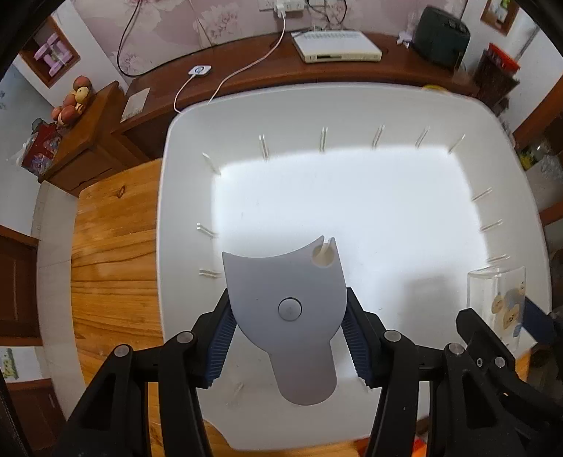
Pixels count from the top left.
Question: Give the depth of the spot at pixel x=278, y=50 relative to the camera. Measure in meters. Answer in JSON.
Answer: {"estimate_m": 0.676}

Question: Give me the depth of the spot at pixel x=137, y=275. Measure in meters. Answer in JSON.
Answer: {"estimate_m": 0.196}

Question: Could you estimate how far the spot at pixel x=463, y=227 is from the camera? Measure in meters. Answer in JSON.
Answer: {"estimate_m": 0.180}

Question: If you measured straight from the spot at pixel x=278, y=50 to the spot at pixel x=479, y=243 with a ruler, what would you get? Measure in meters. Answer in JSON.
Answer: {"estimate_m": 0.898}

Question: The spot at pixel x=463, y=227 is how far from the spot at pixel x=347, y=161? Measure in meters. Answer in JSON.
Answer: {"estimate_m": 0.144}

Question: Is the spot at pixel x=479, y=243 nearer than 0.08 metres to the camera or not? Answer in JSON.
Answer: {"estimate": false}

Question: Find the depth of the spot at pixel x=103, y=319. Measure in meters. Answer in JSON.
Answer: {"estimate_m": 0.185}

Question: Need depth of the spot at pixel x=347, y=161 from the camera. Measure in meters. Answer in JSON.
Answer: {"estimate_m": 0.208}

